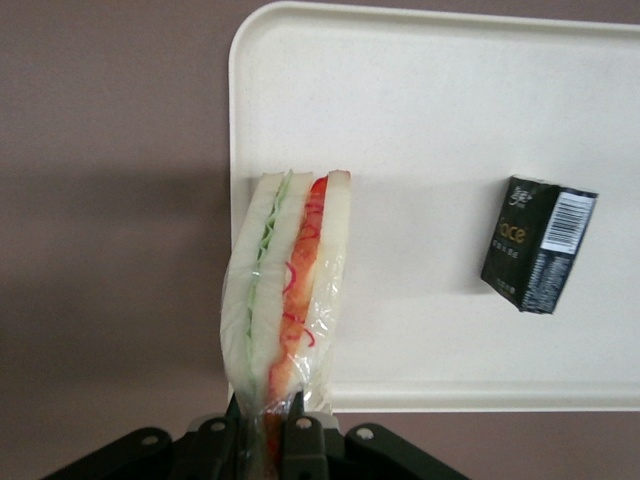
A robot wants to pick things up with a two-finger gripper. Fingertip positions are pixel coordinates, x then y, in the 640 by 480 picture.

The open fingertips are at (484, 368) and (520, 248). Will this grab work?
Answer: No

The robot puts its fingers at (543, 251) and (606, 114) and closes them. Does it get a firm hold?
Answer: No

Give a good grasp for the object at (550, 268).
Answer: [[490, 300], [559, 175]]

